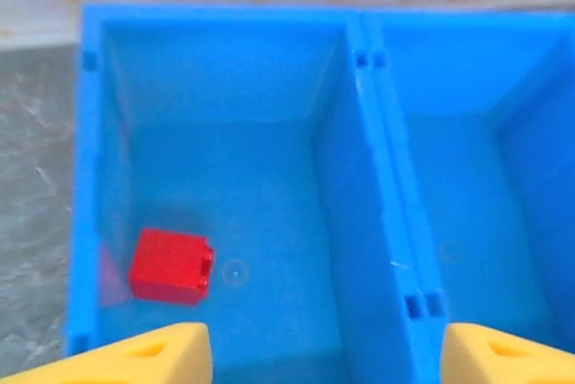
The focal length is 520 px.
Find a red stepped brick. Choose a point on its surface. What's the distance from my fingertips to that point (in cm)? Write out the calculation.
Where the fingertips would meet: pixel (325, 347), depth ≈ 9.4 cm
Red stepped brick: pixel (172, 265), depth ≈ 29.5 cm
Ahead = object depth − fingertip depth = 29.5 − 9.4 = 20.1 cm
Right of the fingertips ≈ -8.5 cm
Down from the fingertips ≈ 2.8 cm
Distance = √(ahead² + right² + down²) = √(20.1² + (-8.5)² + 2.8²) = 22.0 cm
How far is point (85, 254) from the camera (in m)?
0.216
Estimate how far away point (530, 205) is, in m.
0.381
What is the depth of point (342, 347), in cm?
32.5
